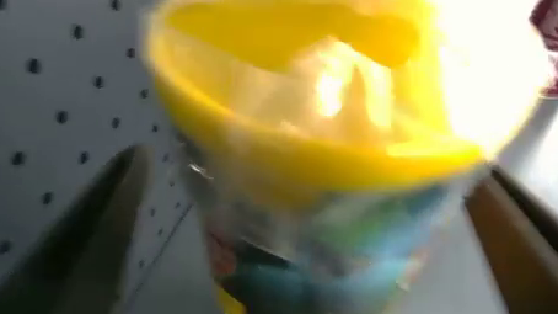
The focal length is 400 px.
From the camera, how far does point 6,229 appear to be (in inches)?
6.05

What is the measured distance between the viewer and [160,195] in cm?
25.6

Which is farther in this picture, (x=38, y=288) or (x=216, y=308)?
(x=216, y=308)

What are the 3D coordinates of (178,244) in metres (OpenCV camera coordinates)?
(-0.070, 0.061, 0.276)

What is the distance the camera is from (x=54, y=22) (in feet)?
0.511

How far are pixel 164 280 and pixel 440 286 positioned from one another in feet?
0.576

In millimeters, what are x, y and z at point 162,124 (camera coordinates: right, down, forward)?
(-70, -19, 242)

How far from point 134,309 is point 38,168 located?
0.122 meters

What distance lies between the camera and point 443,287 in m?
0.247

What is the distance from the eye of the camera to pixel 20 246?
0.162 metres

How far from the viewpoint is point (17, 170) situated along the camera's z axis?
0.502ft

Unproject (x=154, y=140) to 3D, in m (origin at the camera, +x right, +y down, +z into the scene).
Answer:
(-0.074, -0.009, 0.237)

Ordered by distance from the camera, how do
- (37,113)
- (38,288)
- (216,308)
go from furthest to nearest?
(216,308), (37,113), (38,288)

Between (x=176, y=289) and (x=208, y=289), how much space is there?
20mm

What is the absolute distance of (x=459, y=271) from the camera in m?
0.255

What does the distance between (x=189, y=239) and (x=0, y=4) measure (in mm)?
184

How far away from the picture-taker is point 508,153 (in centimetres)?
32.5

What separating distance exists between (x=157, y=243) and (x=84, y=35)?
143 millimetres

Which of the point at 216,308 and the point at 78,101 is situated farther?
the point at 216,308

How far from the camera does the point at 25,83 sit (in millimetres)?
149

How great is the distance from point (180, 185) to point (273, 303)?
0.192m

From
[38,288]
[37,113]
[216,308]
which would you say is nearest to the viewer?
[38,288]
